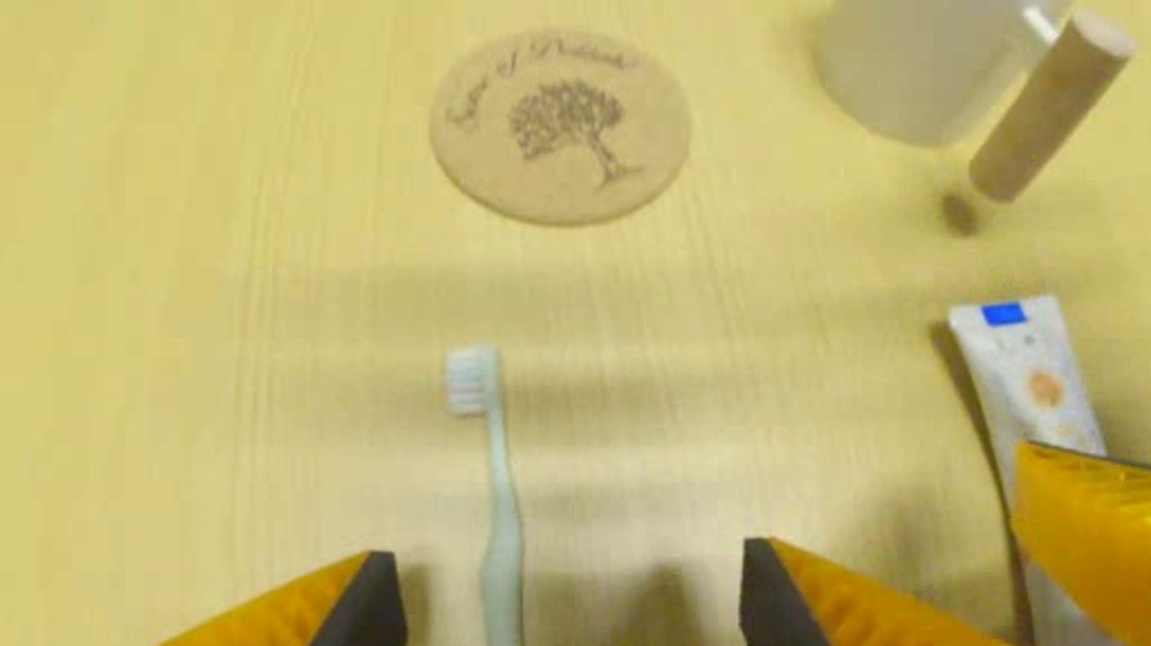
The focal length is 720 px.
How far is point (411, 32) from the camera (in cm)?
28.4
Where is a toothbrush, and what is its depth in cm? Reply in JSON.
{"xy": [470, 364], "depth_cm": 21.4}
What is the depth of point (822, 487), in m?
0.203
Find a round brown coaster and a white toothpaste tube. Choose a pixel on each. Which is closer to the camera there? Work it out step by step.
Round brown coaster: pixel (559, 122), depth ≈ 26.0 cm
White toothpaste tube: pixel (1017, 346), depth ≈ 20.8 cm
Comparison: 20.8 < 26.0
Closer to the camera: white toothpaste tube
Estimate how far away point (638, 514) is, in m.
0.196
